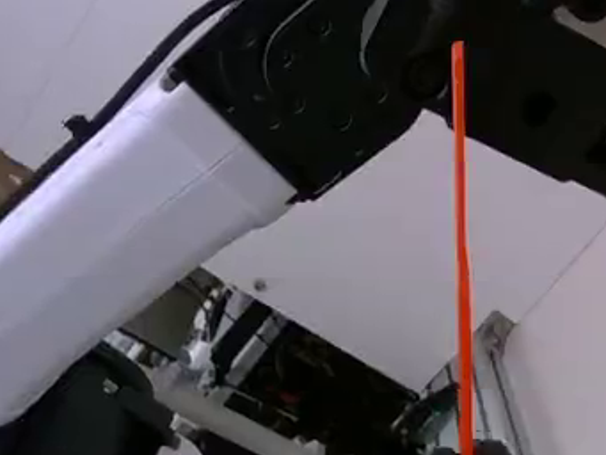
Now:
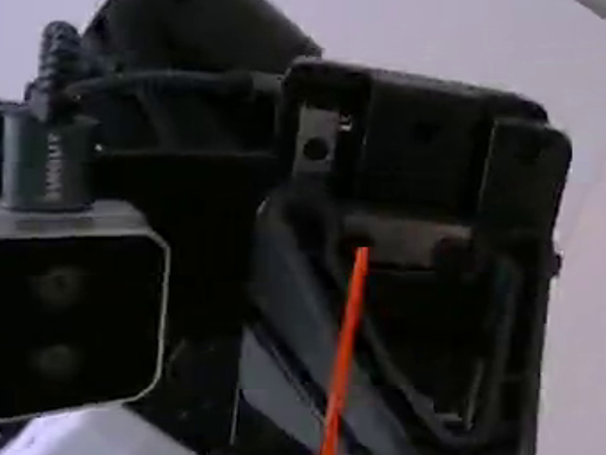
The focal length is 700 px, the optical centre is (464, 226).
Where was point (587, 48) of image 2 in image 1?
out of view
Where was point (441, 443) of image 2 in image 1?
on the gripper
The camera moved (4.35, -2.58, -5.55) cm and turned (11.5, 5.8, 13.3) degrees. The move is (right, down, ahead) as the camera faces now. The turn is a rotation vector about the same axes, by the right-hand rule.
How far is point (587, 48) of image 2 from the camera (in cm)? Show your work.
Same point in image 1: out of view, so can't triangulate
Estimated depth: about 88.5 cm
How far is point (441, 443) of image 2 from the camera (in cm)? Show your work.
Same point in image 1: it moves with the camera, so can't triangulate
Estimated depth: about 10.6 cm
